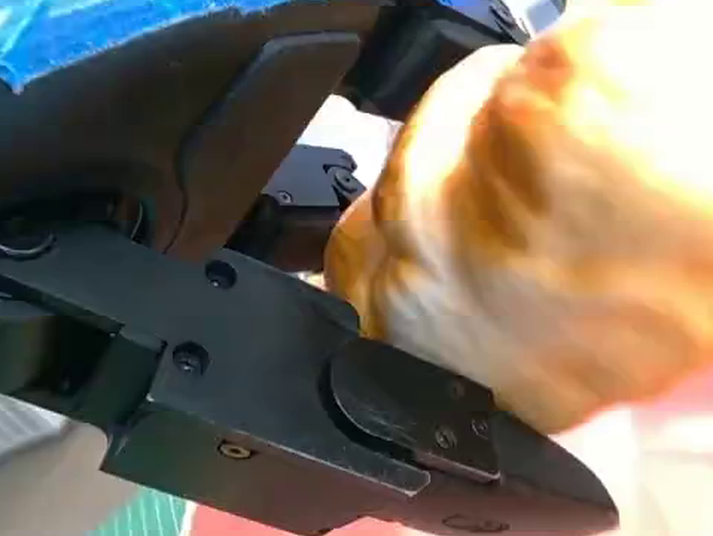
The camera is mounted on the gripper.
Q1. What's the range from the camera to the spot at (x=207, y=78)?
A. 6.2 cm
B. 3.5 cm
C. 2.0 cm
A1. A

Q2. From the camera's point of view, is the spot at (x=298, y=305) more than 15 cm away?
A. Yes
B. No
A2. B

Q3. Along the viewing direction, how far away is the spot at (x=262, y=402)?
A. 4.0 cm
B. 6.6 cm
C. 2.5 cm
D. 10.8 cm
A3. B

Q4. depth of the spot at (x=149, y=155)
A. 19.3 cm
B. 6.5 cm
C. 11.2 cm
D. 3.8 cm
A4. B

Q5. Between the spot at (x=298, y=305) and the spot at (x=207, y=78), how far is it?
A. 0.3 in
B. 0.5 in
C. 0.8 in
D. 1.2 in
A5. D

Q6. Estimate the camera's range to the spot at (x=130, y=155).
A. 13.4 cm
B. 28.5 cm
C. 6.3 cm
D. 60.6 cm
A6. C

